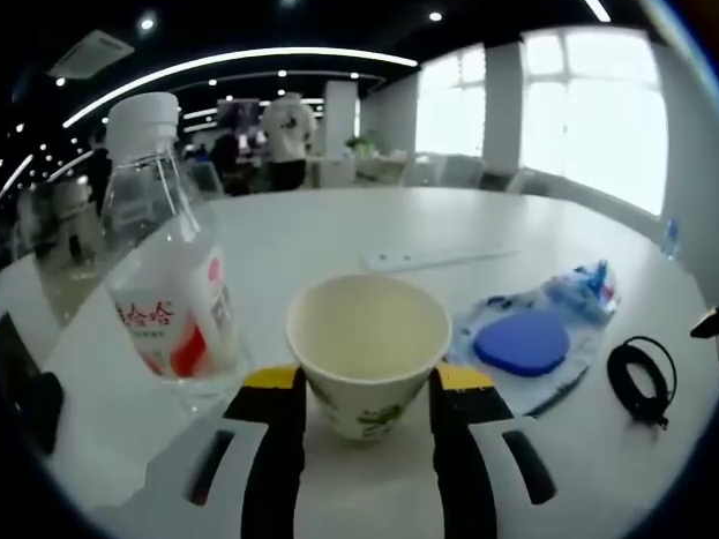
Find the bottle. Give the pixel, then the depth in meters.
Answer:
(171, 269), 0.066 meters

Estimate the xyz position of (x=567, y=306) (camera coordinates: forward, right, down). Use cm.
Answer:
(19.4, 22.6, 4.3)

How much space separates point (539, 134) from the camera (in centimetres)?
177.5

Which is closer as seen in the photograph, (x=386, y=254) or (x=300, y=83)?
(x=386, y=254)

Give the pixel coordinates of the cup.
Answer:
[368,352]

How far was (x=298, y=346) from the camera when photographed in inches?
3.94

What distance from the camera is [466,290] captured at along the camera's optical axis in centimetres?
26.3

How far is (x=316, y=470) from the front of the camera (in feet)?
0.32

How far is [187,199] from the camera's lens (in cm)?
7.7

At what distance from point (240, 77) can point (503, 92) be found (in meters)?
4.65

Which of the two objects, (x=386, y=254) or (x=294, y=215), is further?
(x=294, y=215)

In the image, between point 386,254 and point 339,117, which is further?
point 339,117

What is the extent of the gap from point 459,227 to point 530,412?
0.41m

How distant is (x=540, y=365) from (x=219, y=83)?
19.104ft

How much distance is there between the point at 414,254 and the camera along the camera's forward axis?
13.60 inches

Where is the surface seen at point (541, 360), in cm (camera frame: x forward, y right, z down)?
(14.4, 14.3, 7.3)

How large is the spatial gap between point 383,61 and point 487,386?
5.43 m

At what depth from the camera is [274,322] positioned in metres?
0.21

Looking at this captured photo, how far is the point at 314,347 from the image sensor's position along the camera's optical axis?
114 millimetres
